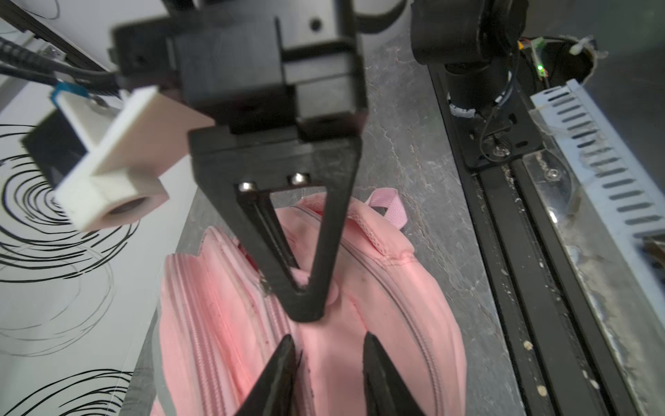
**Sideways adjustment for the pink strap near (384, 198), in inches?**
3.2in right

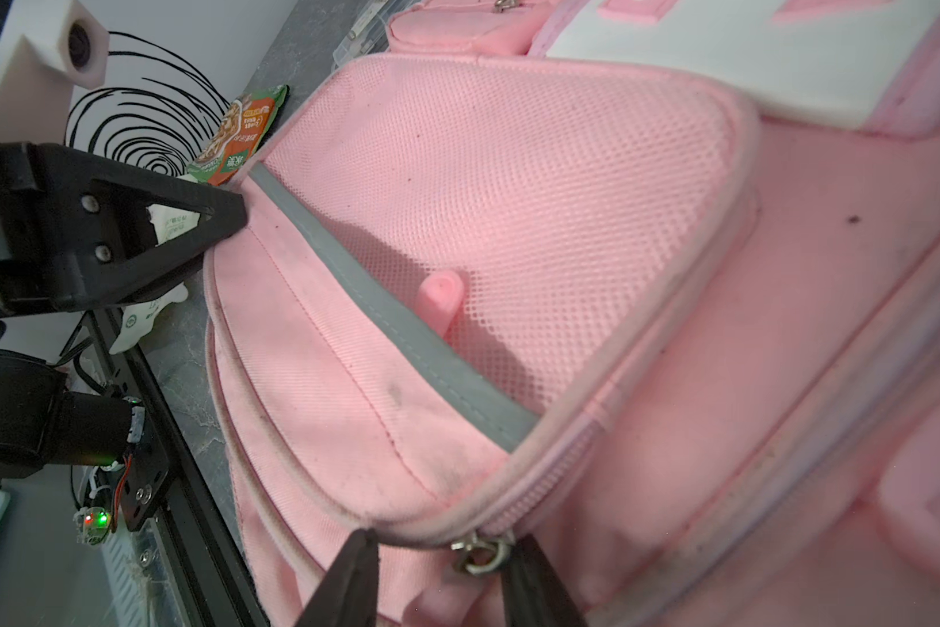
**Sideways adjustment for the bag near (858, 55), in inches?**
4.1in right

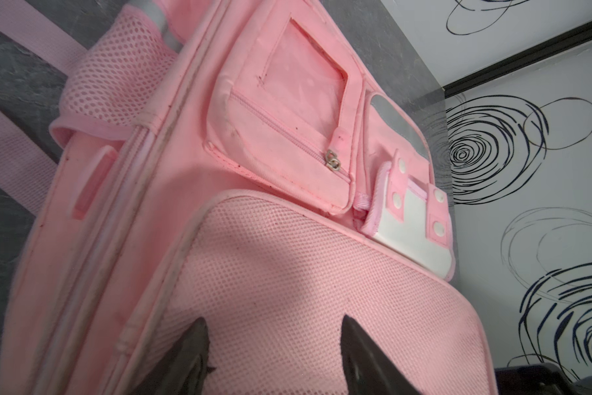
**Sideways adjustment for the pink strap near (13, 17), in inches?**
6.1in left

